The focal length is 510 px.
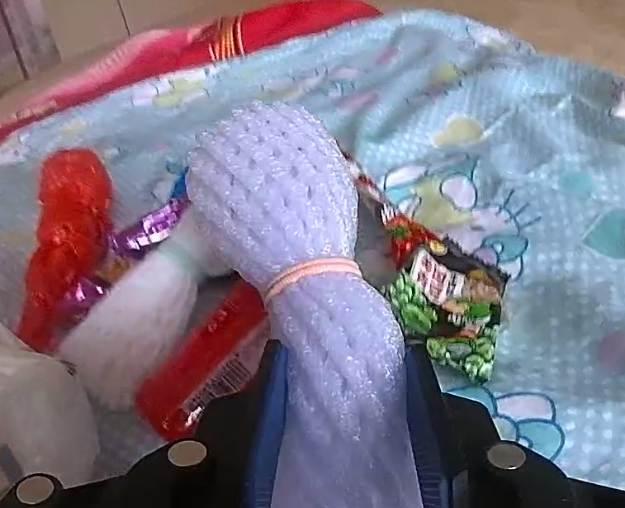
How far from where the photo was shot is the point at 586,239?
0.214 meters

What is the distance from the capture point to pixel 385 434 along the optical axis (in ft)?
0.340

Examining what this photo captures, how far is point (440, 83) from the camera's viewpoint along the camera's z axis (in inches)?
15.76

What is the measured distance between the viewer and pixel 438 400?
0.093 meters

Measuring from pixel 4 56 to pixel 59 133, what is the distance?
329.6 cm

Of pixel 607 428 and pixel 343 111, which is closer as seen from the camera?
pixel 607 428

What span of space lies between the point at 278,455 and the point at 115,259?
0.226 meters

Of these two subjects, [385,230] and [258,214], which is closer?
[258,214]

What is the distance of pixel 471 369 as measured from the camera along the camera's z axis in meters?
0.167

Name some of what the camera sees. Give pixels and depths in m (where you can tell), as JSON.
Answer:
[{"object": "red tube", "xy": [206, 376], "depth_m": 0.179}, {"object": "red net bag", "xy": [69, 228]}, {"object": "green snack packet", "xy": [448, 310], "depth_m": 0.188}]

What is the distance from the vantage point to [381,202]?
272 millimetres

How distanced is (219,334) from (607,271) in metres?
0.166

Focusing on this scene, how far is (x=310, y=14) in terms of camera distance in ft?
2.164

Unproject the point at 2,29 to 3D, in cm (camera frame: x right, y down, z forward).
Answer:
(-220.0, -152.3, 279.7)

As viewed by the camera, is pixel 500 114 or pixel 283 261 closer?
pixel 283 261

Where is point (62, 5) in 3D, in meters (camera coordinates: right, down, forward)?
(-1.350, -1.289, 2.215)

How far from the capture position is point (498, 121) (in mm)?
309

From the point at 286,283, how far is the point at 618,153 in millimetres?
233
